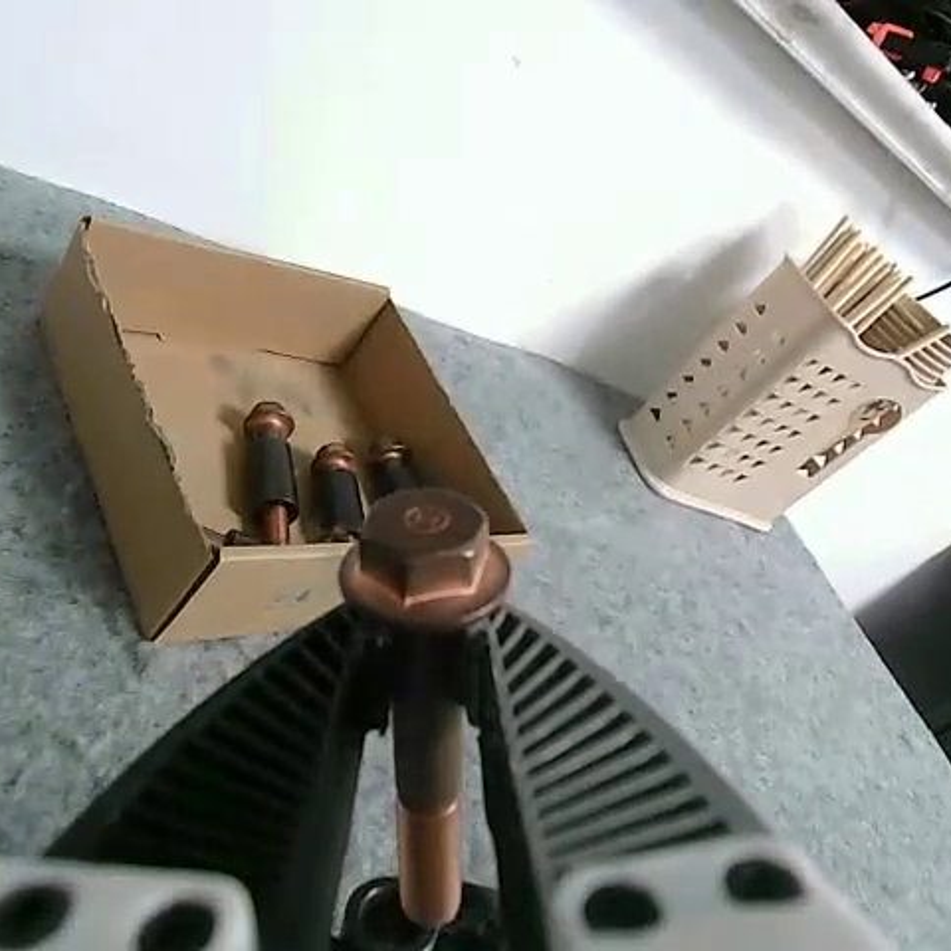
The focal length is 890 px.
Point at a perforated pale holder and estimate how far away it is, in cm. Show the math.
Position in the image: (785, 391)
Edge pixels: (677, 500), (872, 317)
Apparent size = sqrt((872 - 677)^2 + (500 - 317)^2) = 267 px
True size ≈ 17.7 cm
Distance from the camera = focal length * true size / apparent size = 890 * 17.7 / 267 = 59.0 cm
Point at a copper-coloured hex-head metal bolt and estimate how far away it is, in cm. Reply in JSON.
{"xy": [424, 569], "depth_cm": 10.3}
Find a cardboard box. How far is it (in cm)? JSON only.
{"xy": [173, 331], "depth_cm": 39.5}
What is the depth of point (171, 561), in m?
0.278
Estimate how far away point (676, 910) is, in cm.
7.0
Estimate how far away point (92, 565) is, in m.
0.295
